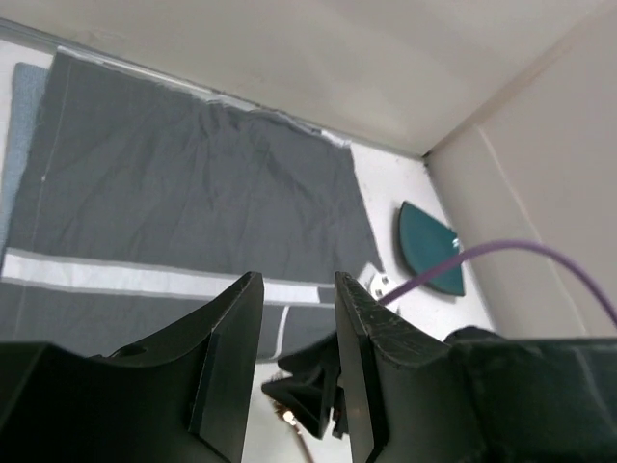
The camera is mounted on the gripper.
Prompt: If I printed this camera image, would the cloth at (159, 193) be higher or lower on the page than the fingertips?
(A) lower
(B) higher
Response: (B) higher

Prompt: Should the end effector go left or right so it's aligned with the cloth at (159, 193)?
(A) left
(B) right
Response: (A) left

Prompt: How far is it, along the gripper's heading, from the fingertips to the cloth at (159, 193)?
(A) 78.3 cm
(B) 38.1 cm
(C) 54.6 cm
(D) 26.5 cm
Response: (D) 26.5 cm

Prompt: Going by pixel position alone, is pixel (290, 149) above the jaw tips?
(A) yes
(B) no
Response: (A) yes

